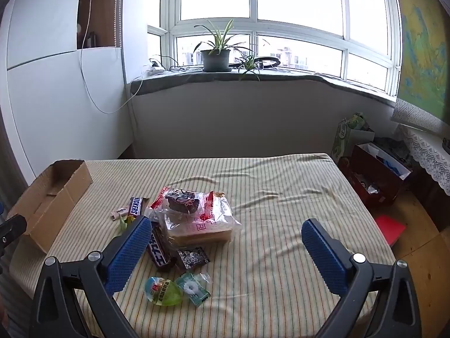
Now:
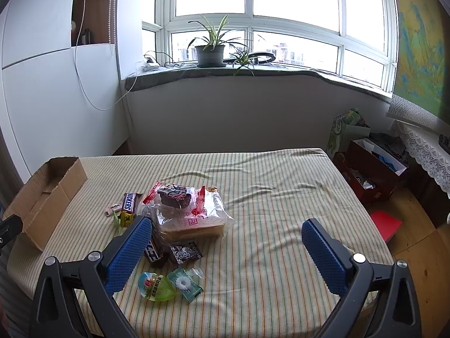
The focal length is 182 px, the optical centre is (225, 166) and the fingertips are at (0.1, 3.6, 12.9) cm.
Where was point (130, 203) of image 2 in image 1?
[137, 207]
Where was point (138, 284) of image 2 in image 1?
[145, 288]
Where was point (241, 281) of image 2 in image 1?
[248, 286]
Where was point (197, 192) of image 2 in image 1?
[205, 197]
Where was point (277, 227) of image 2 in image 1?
[284, 232]
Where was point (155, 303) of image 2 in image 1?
[161, 308]
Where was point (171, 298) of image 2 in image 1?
[179, 303]
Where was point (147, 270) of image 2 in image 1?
[154, 275]
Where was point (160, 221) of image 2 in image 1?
[168, 226]
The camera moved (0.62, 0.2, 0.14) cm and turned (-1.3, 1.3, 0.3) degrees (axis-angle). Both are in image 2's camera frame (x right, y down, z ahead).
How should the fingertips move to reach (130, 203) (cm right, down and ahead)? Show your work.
In image 1: (137, 207)
Lens distortion: too large to triangulate
Depth by eye ≈ 30.3 cm
Right of the camera ≈ -17.7 cm
Down from the camera ≈ 6.8 cm
From the fingertips = (right, down, depth) - fingertips = (-17.7, 6.8, 30.3) - (0.1, 3.6, 12.9) = (-17.8, 3.2, 17.4) cm
Between the fingers? no
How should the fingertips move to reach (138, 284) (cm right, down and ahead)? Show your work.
In image 1: (145, 288)
Lens distortion: too large to triangulate
Depth by eye ≈ 18.0 cm
Right of the camera ≈ -11.3 cm
Down from the camera ≈ 15.4 cm
From the fingertips = (right, down, depth) - fingertips = (-11.3, 15.4, 18.0) - (0.1, 3.6, 12.9) = (-11.4, 11.8, 5.1) cm
Between the fingers? no
